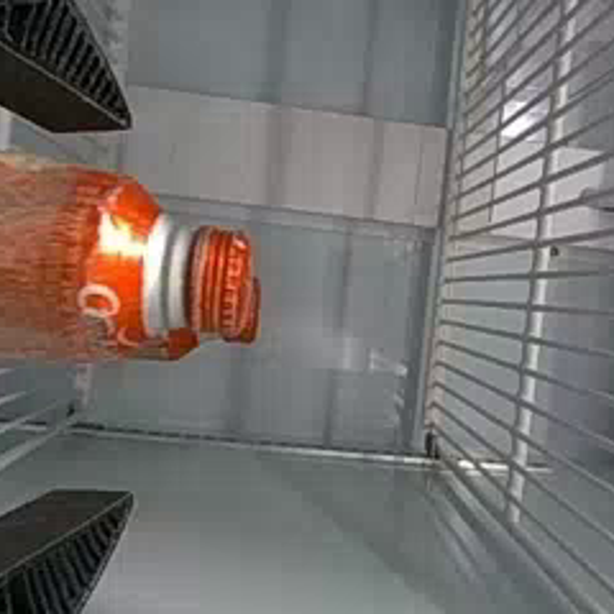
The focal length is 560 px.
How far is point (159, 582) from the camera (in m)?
0.231
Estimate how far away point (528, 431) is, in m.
0.296
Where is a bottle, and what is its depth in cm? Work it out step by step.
Pixel: (39, 264)
Edge pixels: (56, 357), (72, 168)
Size in the image = √((72 - 56)² + (357 - 168)²) = 190 px
Actual size ≈ 6.1 cm
Distance from the camera = focal length × actual size / size in the image = 560 × 6.1 / 190 = 18.0 cm
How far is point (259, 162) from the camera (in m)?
0.450
